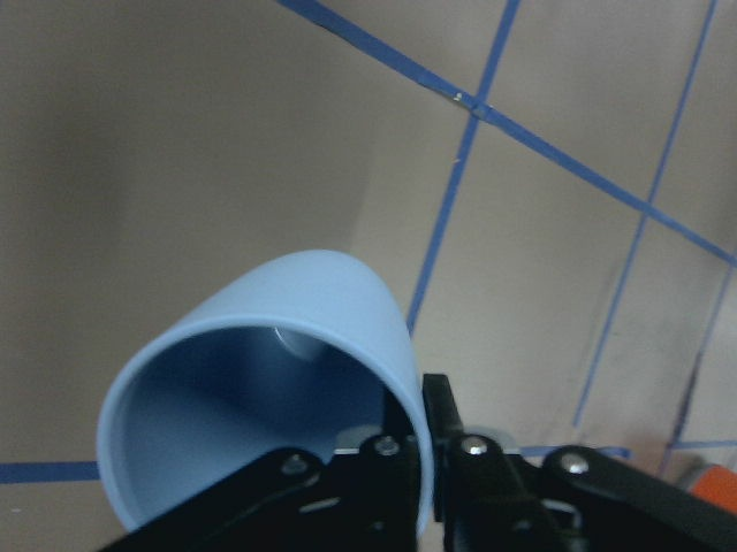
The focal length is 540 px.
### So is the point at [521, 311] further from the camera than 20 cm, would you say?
Yes

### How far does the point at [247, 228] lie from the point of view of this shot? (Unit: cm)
26.5

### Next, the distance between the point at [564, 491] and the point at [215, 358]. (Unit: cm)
12.6

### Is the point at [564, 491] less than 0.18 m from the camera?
Yes

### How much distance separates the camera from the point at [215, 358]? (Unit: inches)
7.4

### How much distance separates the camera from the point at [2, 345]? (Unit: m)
0.216

